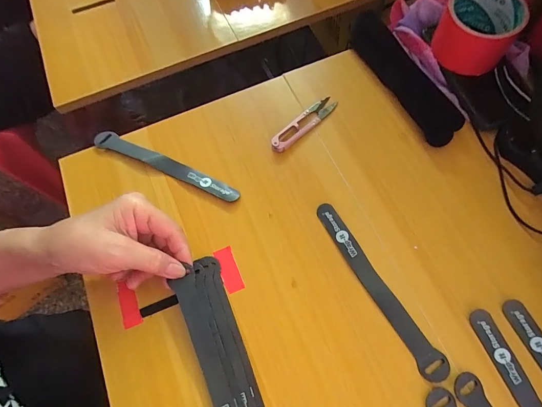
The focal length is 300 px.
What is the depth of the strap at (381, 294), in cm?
29.6
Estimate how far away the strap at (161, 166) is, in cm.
35.5
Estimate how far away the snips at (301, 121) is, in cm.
36.4
